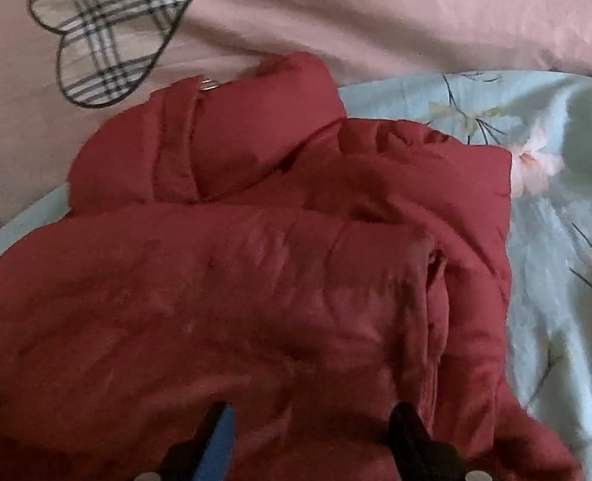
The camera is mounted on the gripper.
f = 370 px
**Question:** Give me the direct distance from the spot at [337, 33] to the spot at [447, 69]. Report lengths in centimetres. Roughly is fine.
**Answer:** Roughly 10 centimetres in a straight line.

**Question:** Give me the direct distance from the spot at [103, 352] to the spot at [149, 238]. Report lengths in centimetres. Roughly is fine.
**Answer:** Roughly 6 centimetres in a straight line.

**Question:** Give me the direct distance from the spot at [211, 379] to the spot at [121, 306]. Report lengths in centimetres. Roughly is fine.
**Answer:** Roughly 7 centimetres in a straight line.

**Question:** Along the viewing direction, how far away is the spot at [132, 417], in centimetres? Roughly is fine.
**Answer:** The camera is 14 centimetres from the spot at [132, 417].

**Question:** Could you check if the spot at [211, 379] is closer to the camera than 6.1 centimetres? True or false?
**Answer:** false

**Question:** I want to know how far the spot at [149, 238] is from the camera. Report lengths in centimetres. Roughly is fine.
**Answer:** Somewhere near 17 centimetres.

